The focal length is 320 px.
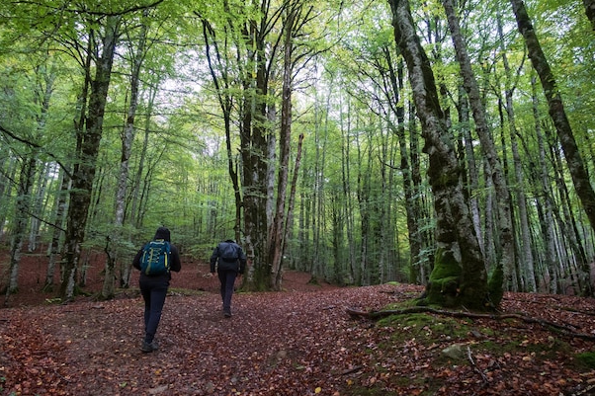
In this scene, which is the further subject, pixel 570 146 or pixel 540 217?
pixel 540 217

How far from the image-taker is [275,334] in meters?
6.50

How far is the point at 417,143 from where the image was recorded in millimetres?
14418

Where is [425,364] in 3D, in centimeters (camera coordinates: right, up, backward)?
(157, -204, -384)

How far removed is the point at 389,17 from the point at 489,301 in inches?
534

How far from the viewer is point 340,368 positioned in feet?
14.6

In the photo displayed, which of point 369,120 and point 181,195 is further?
point 369,120

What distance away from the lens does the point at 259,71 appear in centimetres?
1367

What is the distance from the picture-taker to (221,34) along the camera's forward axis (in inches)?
432

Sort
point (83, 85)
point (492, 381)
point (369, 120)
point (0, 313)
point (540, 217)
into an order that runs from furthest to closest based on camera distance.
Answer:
point (369, 120) > point (540, 217) > point (83, 85) > point (0, 313) > point (492, 381)

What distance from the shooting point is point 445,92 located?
40.5ft

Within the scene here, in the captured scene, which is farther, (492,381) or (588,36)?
(588,36)

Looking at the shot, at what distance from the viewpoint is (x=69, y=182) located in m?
17.9

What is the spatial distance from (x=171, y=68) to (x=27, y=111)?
495 centimetres

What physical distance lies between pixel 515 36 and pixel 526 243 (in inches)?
299

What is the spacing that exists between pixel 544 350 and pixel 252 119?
11.1 meters

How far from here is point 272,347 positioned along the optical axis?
579cm

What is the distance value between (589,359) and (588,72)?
6793 millimetres

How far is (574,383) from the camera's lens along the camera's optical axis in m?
3.10

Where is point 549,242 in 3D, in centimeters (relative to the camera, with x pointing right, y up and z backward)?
(1072, -189, -1341)

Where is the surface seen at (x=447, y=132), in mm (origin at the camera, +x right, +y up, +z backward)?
(3604, 1569, -7595)

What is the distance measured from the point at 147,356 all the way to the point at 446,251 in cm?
548

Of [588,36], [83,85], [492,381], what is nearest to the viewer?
[492,381]
